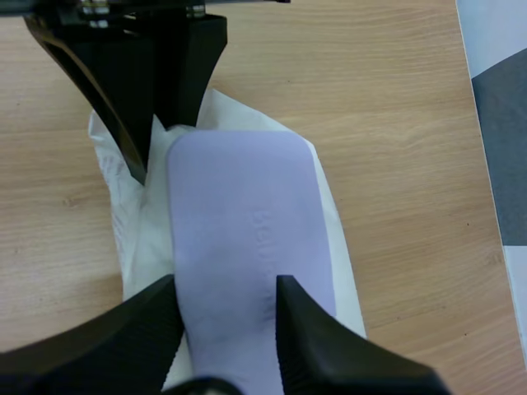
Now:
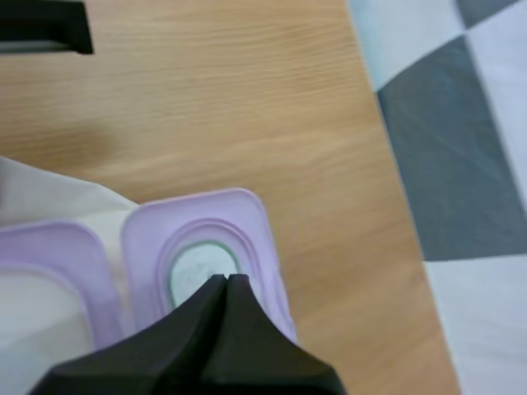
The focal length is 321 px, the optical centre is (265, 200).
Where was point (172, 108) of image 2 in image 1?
[295, 76]
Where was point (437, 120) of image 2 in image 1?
out of view
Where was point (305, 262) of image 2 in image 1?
[395, 227]
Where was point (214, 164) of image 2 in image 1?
[326, 130]
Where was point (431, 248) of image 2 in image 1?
[513, 233]
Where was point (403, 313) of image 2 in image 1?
[477, 289]
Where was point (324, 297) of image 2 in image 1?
[409, 261]
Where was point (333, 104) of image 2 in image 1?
[433, 87]
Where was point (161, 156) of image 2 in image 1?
[284, 118]
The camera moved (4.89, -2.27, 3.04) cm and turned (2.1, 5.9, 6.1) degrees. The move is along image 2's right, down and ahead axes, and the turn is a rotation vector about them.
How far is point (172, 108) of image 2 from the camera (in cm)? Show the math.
Same point in image 1: (295, 76)
Lens distortion: small
With the camera's turn undone = (295, 76) rotated by (-2.1, -5.9, -6.1) degrees = (249, 89)
Disparity in x = 249 - 172 = 77 px
Pixels from centre = 249 - 265 = -16 px
Depth = (focal length * move right - pixels from centre * move ahead) / disparity = (321 * 4.89 - (-16) * 3.04) / 77 = (1569.69 - (-48.64)) / 77 = 1618.33 / 77 = 21.0 cm
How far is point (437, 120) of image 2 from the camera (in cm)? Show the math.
Same point in image 1: out of view, so can't triangulate
Estimated depth ~ 23.8 cm
